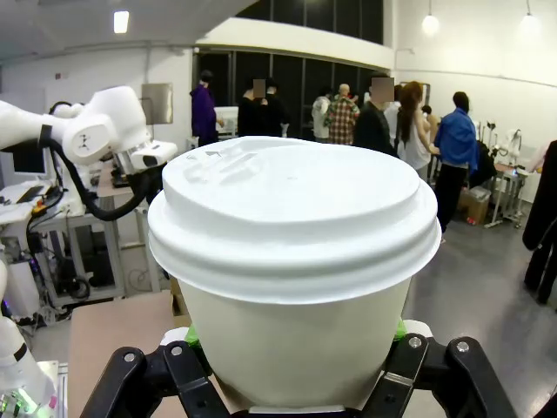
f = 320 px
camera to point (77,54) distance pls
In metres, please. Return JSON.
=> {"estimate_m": 4.68}
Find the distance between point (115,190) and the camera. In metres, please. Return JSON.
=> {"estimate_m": 1.89}
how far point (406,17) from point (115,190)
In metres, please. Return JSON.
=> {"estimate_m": 7.84}
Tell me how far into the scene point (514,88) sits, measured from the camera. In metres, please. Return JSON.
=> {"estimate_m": 4.47}
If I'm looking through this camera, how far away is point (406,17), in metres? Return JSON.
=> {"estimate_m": 6.40}
